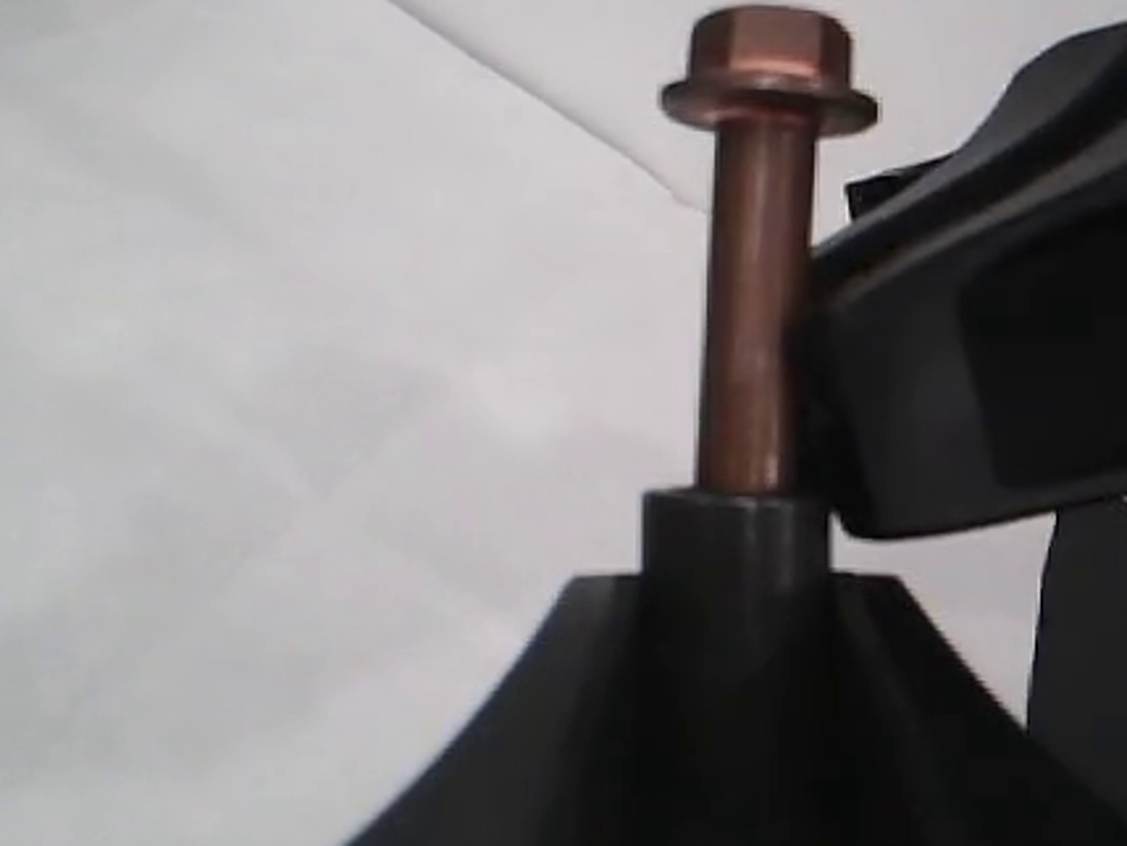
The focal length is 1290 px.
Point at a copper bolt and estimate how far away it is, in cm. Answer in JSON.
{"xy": [763, 82], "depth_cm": 11.4}
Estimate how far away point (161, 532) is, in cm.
43.4
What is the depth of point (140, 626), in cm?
40.5
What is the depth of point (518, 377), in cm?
58.0
